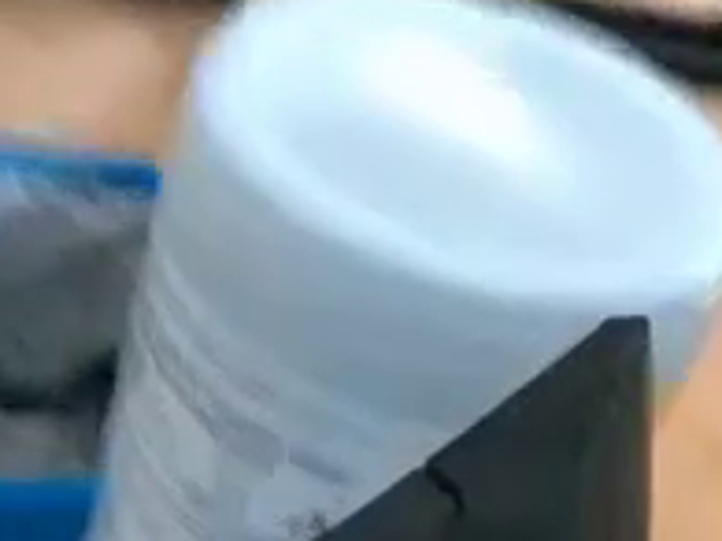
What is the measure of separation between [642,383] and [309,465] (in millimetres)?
120

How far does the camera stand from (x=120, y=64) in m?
0.61

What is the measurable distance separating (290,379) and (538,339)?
0.131 ft

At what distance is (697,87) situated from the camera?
744 mm

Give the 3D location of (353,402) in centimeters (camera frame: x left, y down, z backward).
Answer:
(0.0, 2.0, -19.7)

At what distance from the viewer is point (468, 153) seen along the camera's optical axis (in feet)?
0.68

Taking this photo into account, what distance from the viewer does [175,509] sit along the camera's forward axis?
0.757 feet

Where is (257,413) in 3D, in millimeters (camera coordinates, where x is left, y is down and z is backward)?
(15, 23, -208)

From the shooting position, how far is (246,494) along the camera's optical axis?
0.22m

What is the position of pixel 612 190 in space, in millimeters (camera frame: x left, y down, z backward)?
(-44, -14, -207)

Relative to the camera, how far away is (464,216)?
192 millimetres

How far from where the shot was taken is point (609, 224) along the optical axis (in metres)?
0.20

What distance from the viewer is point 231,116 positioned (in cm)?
20.2

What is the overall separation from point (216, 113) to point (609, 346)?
11.9cm

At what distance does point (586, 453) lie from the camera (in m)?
0.08
